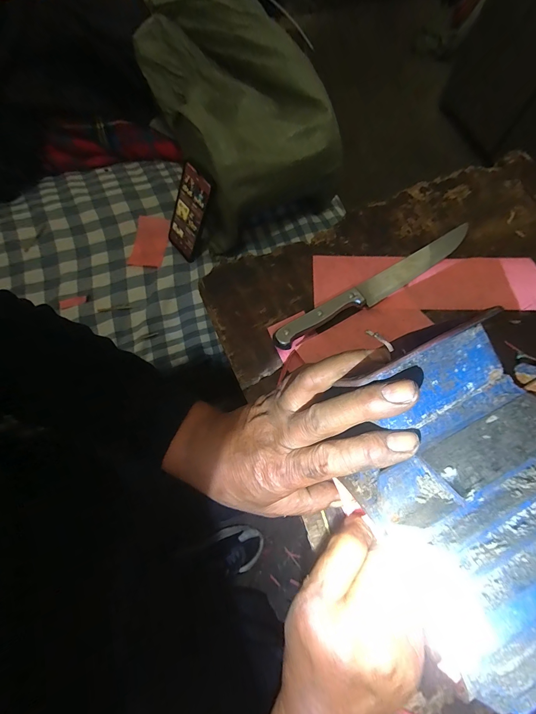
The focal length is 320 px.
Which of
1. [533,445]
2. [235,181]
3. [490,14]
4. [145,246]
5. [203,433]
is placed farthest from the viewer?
[490,14]

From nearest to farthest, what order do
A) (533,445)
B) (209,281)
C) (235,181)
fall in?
(533,445) → (209,281) → (235,181)

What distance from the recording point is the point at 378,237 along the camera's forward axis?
0.404 meters

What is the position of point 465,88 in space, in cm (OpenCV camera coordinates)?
(69.0, -93.7, 111.4)

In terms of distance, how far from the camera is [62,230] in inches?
25.33

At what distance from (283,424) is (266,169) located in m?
0.439

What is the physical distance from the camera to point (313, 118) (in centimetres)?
51.1

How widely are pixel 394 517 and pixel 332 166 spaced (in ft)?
1.822

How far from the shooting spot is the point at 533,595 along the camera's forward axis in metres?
0.143

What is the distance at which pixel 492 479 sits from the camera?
16.2cm

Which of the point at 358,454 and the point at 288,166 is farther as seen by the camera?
the point at 288,166

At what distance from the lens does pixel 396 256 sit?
0.396 meters

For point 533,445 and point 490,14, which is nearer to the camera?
point 533,445

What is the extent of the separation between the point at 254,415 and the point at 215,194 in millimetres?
423

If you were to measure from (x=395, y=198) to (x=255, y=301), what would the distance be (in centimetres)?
24.0

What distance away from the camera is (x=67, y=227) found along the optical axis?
64.7cm

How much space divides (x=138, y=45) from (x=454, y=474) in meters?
0.838

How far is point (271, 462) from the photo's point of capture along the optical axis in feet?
0.721

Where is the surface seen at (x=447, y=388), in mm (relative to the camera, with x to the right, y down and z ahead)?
(107, 19, 190)

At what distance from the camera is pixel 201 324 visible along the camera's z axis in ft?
1.921

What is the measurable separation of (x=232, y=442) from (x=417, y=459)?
5.12 inches

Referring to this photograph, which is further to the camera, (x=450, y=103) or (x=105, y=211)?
(x=450, y=103)

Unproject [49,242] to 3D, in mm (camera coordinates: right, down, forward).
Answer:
(-436, -230, 638)
